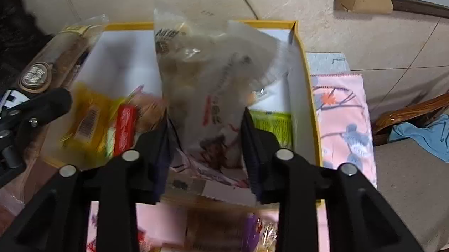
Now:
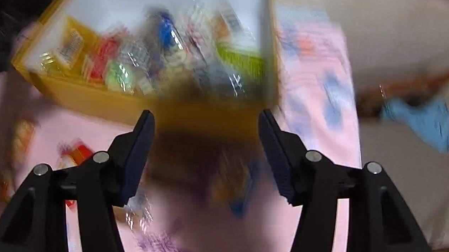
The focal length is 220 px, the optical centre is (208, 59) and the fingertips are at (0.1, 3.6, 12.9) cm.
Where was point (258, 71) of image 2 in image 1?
[287, 133]
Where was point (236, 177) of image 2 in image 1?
[273, 238]
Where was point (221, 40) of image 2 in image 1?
[251, 107]
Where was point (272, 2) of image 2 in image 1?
[306, 69]
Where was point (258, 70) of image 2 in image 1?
[287, 132]
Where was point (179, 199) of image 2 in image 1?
out of view
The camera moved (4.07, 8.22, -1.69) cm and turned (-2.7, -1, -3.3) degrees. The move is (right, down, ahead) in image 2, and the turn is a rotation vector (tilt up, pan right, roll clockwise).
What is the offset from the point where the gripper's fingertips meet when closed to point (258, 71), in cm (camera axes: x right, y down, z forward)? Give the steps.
Match in image 1: (287, 133)
Lens distortion: too large to triangulate
Depth ≈ 30.3 cm
Right of the camera ≈ 7.1 cm
Down from the camera ≈ 1.7 cm
Offset = (right, down, depth) - fingertips = (7.1, 1.7, 30.3) - (0.1, 3.6, 12.9) = (7.0, -1.9, 17.4) cm
Between the fingers? no
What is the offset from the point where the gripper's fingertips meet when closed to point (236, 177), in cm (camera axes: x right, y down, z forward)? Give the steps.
Match in image 1: (273, 238)
Lens distortion: too large to triangulate
Depth ≈ 22.7 cm
Right of the camera ≈ 3.2 cm
Down from the camera ≈ 13.8 cm
Offset = (right, down, depth) - fingertips = (3.2, 13.8, 22.7) - (0.1, 3.6, 12.9) = (3.1, 10.2, 9.8) cm
Between the fingers? no
